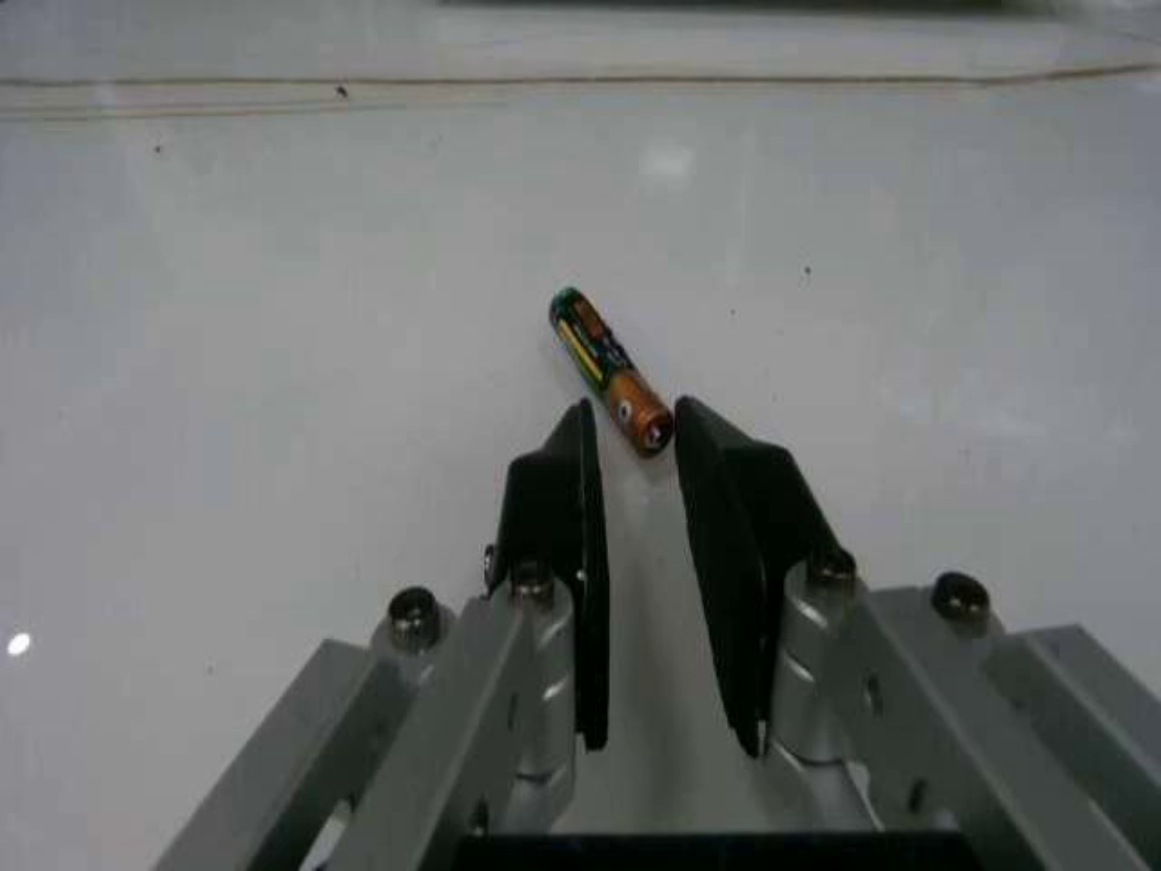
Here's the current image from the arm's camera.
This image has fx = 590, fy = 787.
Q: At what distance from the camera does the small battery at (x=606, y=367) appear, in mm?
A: 131 millimetres
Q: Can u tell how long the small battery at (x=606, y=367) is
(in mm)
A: 43 millimetres
